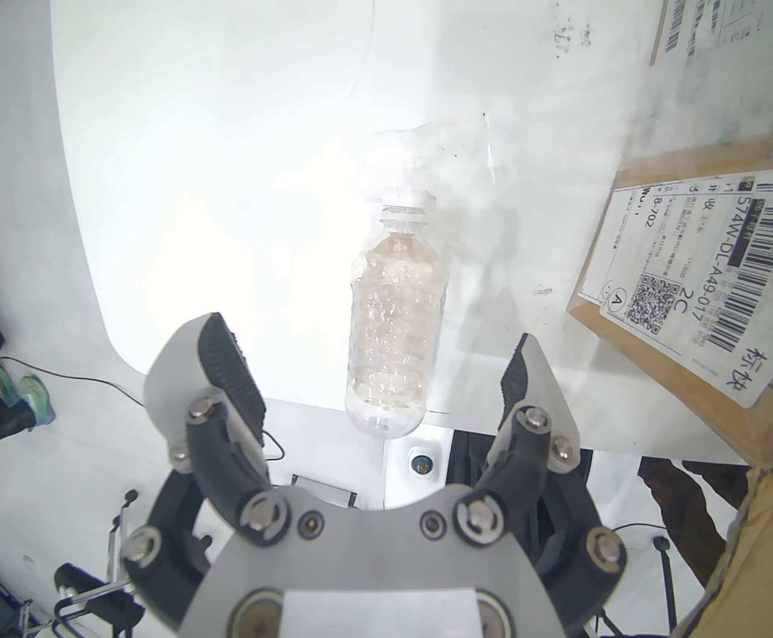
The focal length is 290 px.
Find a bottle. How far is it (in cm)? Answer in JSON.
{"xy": [401, 278], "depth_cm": 18.8}
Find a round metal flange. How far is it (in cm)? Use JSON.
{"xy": [256, 617], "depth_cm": 4.5}
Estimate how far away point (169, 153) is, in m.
0.227
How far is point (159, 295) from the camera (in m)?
0.280
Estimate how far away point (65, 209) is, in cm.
94.1
